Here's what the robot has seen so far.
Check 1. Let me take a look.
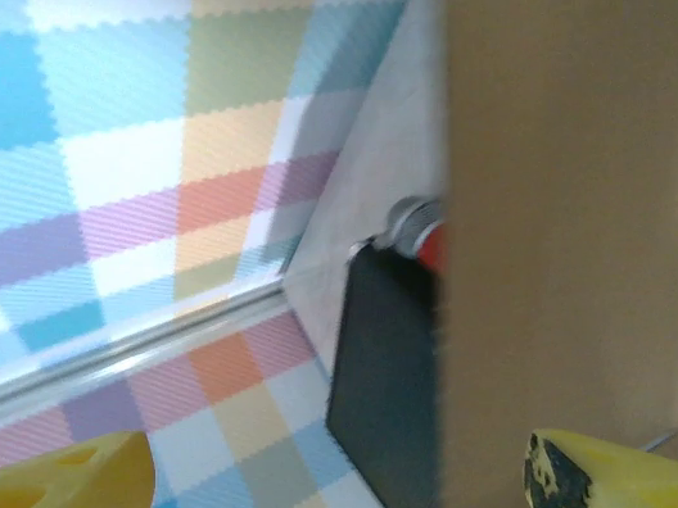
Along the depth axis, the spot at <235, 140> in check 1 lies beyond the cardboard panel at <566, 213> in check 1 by 29.6 centimeters.
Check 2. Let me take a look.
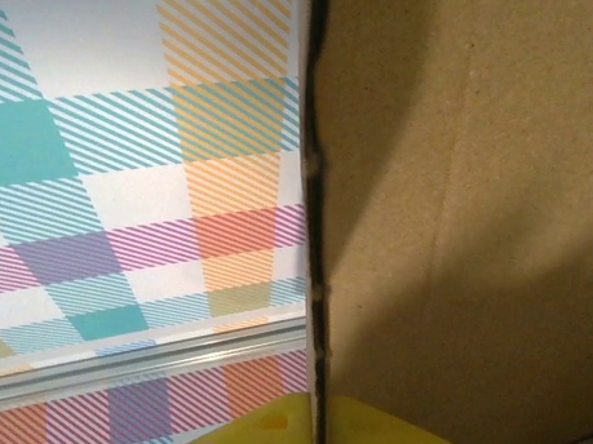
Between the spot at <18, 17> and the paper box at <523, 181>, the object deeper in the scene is the spot at <18, 17>.
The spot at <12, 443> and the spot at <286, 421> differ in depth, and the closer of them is the spot at <286, 421>.
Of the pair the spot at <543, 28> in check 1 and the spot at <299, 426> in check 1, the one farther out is the spot at <299, 426> in check 1.
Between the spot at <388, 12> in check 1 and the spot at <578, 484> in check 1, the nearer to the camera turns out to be the spot at <578, 484> in check 1.
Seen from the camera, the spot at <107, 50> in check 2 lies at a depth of 34.5 centimeters.
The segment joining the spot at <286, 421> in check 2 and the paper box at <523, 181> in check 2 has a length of 8.4 centimeters.
